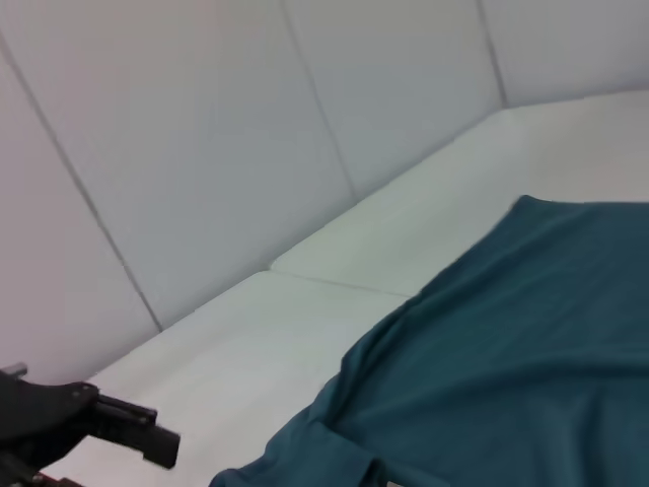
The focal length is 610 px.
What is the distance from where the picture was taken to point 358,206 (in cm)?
104.5

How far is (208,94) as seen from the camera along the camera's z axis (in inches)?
35.31

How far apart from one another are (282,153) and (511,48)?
499 mm

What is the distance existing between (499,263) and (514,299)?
0.071 meters

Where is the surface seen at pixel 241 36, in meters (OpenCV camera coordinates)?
(-0.132, -0.310, 0.915)

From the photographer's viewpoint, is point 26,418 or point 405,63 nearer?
point 26,418

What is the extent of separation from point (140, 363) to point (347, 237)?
0.341m

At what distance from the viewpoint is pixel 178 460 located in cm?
57.3

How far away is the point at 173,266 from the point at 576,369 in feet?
2.032

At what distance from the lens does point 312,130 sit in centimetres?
100.3

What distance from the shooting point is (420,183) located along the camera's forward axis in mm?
1022

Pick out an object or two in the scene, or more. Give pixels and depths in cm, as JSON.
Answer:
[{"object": "shirt", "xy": [507, 346], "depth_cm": 50.7}, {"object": "pale panelled wall", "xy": [204, 133], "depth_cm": 90.3}]

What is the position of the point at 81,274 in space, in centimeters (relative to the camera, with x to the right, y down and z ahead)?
(-33.7, 3.9, 83.8)

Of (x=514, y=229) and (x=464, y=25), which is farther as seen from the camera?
(x=464, y=25)

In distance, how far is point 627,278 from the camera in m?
0.528

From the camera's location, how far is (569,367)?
451mm

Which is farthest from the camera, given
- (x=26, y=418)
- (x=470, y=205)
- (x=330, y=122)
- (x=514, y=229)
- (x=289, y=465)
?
(x=330, y=122)

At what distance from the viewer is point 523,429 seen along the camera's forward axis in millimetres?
415
